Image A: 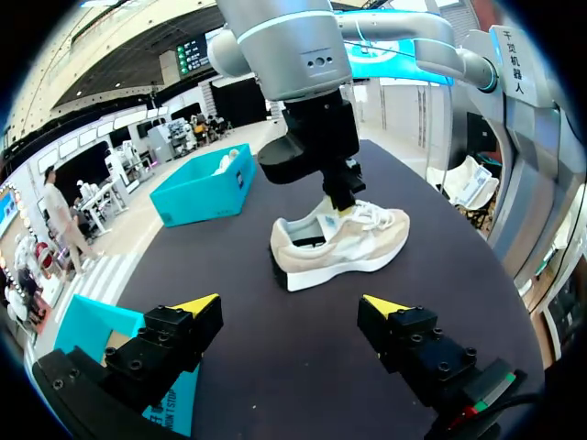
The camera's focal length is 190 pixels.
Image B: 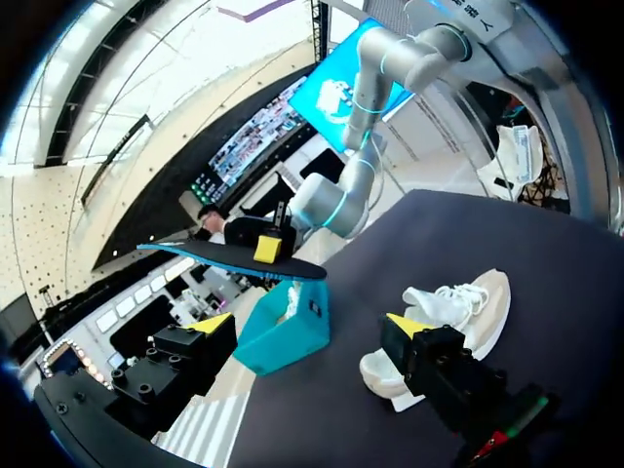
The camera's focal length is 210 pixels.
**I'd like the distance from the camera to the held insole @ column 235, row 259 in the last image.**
210 mm

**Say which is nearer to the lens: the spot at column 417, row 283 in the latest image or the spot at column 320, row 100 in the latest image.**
the spot at column 417, row 283 in the latest image

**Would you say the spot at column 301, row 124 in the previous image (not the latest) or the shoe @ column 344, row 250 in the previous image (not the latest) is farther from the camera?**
the shoe @ column 344, row 250 in the previous image (not the latest)

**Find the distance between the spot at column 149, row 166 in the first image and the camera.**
5592 mm

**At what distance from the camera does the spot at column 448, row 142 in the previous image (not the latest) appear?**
1315 mm

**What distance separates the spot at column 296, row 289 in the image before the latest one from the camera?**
326 mm

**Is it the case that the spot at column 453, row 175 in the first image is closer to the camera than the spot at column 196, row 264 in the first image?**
no

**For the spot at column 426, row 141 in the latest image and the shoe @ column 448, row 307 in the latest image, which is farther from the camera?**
the spot at column 426, row 141 in the latest image

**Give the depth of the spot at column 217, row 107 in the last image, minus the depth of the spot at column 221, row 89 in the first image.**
-1332 mm

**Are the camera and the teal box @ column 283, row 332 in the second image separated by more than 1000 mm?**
no

